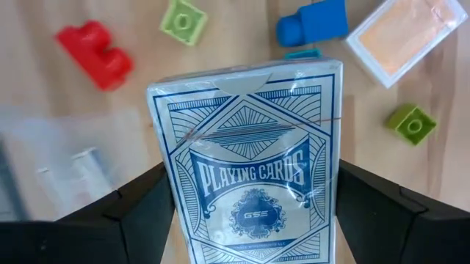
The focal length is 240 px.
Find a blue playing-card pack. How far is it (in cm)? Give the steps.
Location: (247, 119)
Endpoints: (165, 163), (338, 160)
Size in the image = sqrt((338 - 165)^2 + (163 - 160)^2) = 173 px
Actual size ≈ 6.3 cm
Distance = focal length * actual size / size in the image = 240 * 6.3 / 173 = 8.7 cm
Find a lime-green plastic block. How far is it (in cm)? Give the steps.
Location: (410, 122)
Endpoints: (401, 136), (421, 111)
Size in the image = sqrt((421 - 401)^2 + (136 - 111)^2) = 32 px
Actual size ≈ 3.1 cm
Distance = focal length * actual size / size in the image = 240 * 3.1 / 32 = 23.2 cm
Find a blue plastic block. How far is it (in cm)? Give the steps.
Location: (317, 24)
Endpoints: (276, 30), (346, 16)
Size in the image = sqrt((346 - 276)^2 + (30 - 16)^2) = 71 px
Actual size ≈ 6.0 cm
Distance = focal length * actual size / size in the image = 240 * 6.0 / 71 = 20.3 cm
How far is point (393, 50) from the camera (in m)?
0.22
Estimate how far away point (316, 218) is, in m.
0.10
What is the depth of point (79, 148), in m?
0.28
